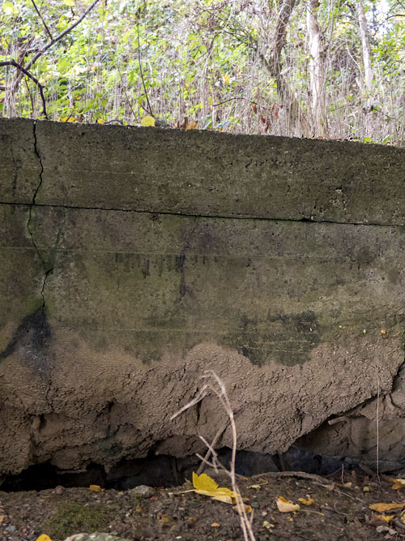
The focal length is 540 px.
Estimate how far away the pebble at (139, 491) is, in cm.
215.2
